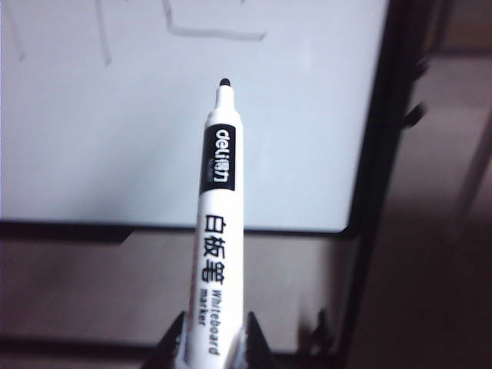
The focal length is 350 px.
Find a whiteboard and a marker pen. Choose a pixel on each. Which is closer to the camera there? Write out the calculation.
Whiteboard: at (110, 81), depth ≈ 38.1 cm
Marker pen: at (216, 296), depth ≈ 9.1 cm
Depths: 9.1 < 38.1
Closer to the camera: marker pen
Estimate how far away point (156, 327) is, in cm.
117.8
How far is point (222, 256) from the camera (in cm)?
9.7
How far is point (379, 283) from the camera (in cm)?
121.7
